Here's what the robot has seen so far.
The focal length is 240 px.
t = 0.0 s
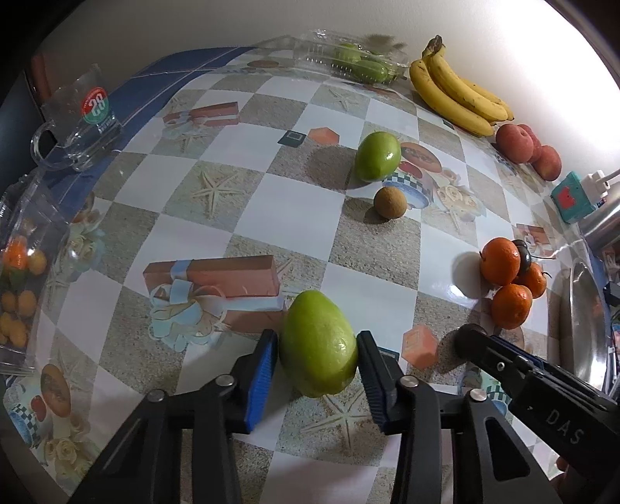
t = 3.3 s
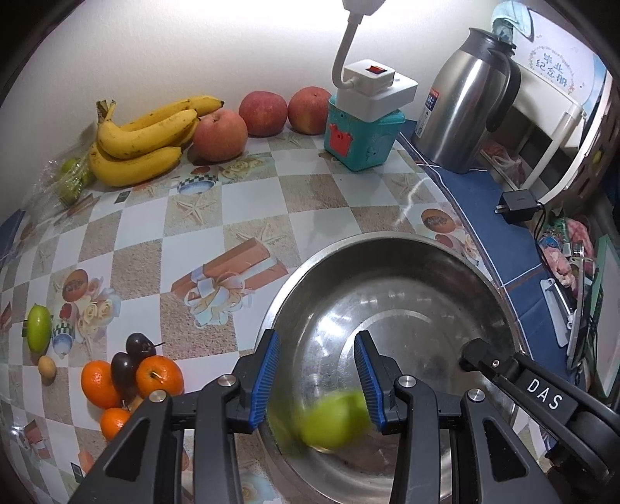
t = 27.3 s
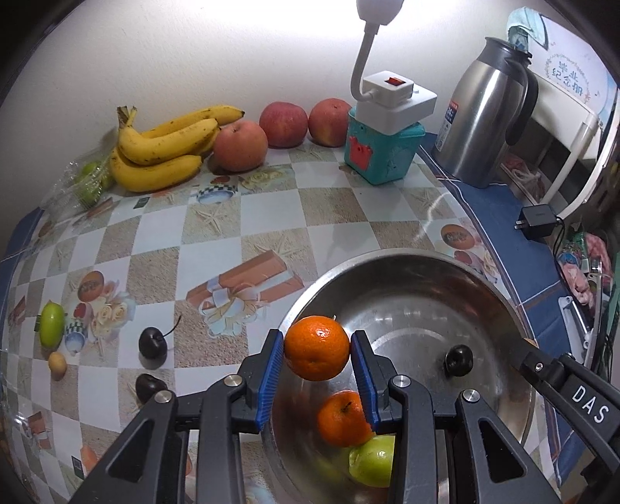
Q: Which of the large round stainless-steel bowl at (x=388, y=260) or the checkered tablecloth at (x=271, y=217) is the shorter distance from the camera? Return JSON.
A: {"result": "large round stainless-steel bowl"}
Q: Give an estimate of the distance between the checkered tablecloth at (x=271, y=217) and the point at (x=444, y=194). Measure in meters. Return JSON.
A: {"result_m": 0.239}
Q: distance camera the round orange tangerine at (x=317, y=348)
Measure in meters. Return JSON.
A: {"result_m": 0.109}
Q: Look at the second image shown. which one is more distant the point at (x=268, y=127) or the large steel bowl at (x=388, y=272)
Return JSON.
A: {"result": "point at (x=268, y=127)"}
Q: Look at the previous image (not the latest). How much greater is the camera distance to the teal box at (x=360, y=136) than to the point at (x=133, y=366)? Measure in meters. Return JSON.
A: {"result_m": 0.110}
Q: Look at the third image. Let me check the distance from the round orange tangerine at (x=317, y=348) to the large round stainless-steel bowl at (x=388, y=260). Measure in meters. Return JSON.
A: {"result_m": 0.106}
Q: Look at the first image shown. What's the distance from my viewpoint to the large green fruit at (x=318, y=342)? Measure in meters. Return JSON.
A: {"result_m": 0.101}
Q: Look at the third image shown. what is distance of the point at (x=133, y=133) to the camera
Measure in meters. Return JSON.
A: {"result_m": 0.223}
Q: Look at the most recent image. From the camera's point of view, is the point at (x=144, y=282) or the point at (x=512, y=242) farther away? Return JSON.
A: {"result": "point at (x=512, y=242)"}
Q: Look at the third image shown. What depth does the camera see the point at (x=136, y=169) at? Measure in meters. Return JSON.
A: {"result_m": 0.239}
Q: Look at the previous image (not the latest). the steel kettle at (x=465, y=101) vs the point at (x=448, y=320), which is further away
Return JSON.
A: {"result": "steel kettle at (x=465, y=101)"}
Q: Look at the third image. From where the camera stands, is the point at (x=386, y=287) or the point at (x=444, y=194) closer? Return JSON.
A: {"result": "point at (x=386, y=287)"}
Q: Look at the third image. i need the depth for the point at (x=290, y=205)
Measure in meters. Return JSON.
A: {"result_m": 0.250}
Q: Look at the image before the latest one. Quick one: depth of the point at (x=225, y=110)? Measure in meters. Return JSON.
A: {"result_m": 0.233}
